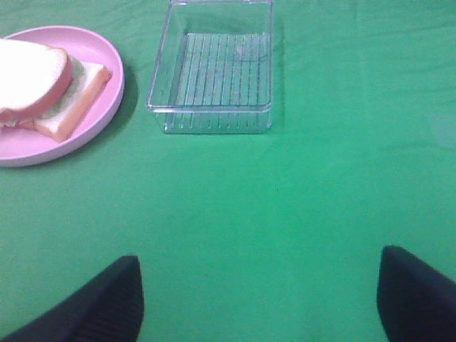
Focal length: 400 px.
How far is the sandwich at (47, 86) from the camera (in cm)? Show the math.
Physical span ≈ 9.5 cm
Opposite edges: (36, 129), (58, 48)
Apparent span = sqrt((58 - 36)^2 + (129 - 48)^2) = 84 px
Distance from the camera = focal length * physical span / apparent span = 400 * 9.5 / 84 = 45.2 cm
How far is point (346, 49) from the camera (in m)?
0.514
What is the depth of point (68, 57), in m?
0.453
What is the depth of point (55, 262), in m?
0.370
